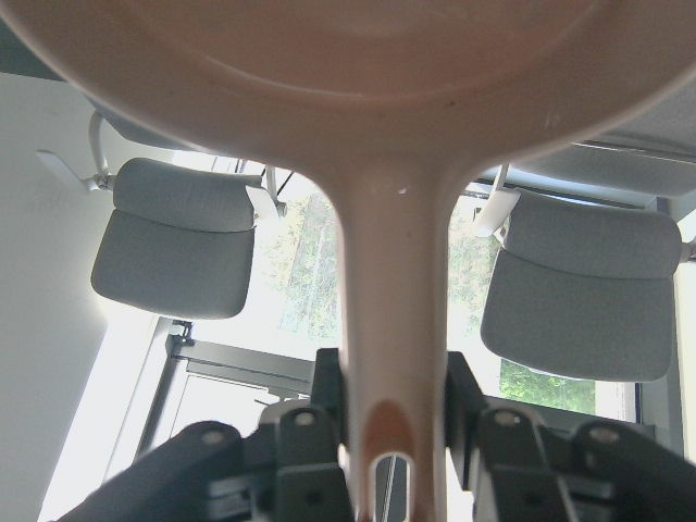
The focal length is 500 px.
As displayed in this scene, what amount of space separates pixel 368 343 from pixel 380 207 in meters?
0.04

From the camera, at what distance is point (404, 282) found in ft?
0.45

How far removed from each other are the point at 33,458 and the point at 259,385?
2.260 ft

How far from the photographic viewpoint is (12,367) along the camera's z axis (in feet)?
4.57

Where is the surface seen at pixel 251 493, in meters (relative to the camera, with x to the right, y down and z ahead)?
(-0.021, 0.049, 0.106)

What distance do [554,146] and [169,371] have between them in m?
1.81

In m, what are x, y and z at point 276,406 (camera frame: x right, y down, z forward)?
(-0.018, 0.035, 0.120)

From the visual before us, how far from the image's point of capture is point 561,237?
1197 millimetres

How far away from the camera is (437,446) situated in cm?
13.8

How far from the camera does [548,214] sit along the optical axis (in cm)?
119.4

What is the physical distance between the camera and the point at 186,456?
0.10 meters

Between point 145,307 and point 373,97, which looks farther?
point 145,307

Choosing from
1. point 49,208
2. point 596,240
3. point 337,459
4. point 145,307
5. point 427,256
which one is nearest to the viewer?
point 337,459

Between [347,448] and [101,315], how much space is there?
1.53 metres

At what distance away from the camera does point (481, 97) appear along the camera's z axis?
0.17 metres

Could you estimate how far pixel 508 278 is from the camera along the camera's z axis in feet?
3.99

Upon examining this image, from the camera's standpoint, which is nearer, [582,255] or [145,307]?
[582,255]

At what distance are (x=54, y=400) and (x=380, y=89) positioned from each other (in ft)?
5.06

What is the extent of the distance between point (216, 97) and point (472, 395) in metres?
0.12

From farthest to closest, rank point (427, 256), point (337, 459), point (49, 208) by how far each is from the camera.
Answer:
point (49, 208) → point (427, 256) → point (337, 459)

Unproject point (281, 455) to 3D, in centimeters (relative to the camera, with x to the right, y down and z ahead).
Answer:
(-1.4, 3.8, 9.7)

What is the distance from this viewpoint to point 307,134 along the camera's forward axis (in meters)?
0.15

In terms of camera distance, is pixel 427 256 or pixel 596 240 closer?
pixel 427 256
